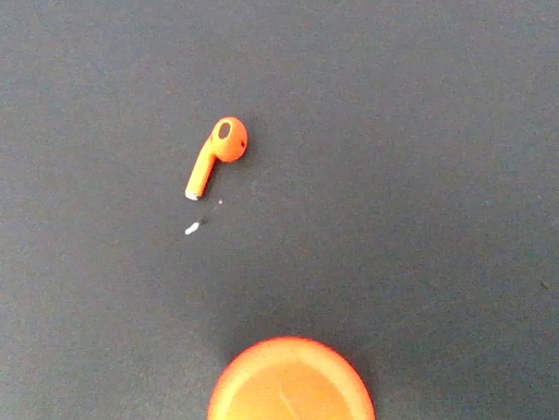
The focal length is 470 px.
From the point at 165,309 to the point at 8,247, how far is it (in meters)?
0.07

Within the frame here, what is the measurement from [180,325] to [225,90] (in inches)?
3.61

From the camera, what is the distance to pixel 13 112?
20.0 cm

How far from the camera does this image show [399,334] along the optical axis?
0.15 m

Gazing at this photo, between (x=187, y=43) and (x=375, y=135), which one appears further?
(x=187, y=43)

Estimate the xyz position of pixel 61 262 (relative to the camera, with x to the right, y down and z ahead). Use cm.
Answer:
(-8.4, 2.0, 17.8)

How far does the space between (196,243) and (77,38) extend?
0.364 ft

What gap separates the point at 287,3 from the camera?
0.19m

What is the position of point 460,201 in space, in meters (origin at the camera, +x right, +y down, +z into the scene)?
(0.061, -0.003, 0.161)

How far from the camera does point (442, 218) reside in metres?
0.16

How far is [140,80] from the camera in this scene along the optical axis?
194 mm

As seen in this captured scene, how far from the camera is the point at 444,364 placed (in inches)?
5.84

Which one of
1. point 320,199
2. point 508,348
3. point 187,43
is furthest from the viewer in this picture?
point 187,43

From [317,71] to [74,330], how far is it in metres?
0.13

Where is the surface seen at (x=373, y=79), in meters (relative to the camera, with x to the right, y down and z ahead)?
(0.035, -0.049, 0.178)

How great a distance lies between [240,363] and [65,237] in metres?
0.09

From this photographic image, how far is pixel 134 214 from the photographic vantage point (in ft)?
0.58

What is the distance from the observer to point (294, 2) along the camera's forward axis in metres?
0.19

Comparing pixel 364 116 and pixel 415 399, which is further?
pixel 364 116

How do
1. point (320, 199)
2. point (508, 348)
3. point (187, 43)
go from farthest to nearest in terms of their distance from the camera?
point (187, 43)
point (320, 199)
point (508, 348)

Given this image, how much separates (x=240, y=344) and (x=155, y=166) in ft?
0.25

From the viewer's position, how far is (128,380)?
0.16 m
